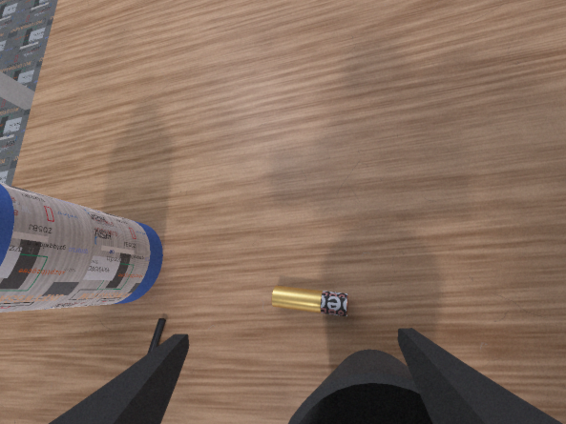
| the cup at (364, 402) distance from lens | 16 centimeters. |
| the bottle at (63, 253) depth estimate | 16 centimeters. |
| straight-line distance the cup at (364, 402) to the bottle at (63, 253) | 19 centimeters. |
